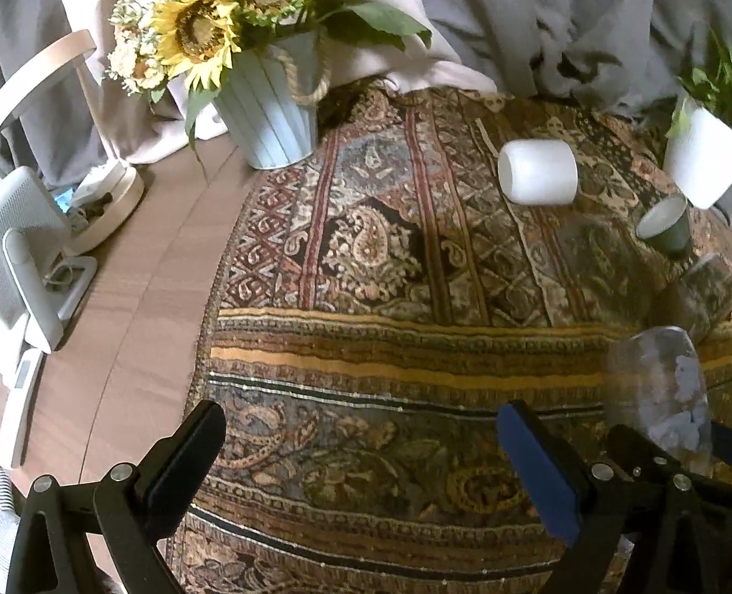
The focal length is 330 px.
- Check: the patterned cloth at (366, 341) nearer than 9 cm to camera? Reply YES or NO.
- NO.
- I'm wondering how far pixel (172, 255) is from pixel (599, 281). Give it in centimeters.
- About 42.4 cm.
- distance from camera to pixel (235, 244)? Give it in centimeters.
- About 30.5 cm.
